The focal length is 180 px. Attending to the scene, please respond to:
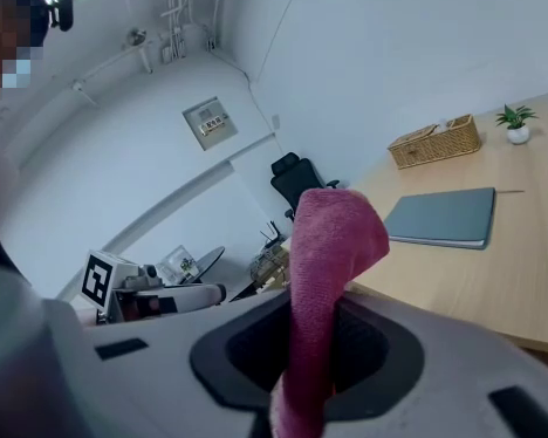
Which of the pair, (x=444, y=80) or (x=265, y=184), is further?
(x=265, y=184)

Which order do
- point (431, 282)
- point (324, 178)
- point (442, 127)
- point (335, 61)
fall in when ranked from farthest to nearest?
point (324, 178) > point (335, 61) > point (442, 127) > point (431, 282)

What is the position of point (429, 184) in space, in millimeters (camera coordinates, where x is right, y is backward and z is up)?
(405, -348, 86)

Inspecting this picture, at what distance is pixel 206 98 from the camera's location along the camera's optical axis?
6.430 feet

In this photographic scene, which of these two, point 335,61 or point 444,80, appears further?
point 335,61

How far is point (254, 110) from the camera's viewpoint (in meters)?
2.15

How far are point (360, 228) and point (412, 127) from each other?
1.23 m

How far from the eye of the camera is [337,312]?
8.4cm

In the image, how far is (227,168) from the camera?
7.037 ft

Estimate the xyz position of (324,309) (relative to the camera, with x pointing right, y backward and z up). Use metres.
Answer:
(0.025, -0.084, -0.047)

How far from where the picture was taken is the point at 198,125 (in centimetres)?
196.4

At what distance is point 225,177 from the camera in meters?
2.14

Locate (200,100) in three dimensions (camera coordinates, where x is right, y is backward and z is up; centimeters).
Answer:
(-98.6, -194.0, 146.6)

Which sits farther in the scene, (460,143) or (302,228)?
(460,143)

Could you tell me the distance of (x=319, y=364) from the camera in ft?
0.27

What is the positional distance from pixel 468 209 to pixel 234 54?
2929 mm

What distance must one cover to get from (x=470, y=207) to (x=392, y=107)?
105.8 cm

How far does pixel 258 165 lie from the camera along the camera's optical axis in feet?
7.32

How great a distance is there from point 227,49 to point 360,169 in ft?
8.20

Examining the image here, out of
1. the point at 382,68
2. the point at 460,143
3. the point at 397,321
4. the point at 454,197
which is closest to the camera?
the point at 397,321

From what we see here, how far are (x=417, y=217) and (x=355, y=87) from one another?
120.4 centimetres

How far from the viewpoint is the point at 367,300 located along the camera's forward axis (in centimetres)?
8.1

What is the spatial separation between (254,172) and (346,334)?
2260 mm
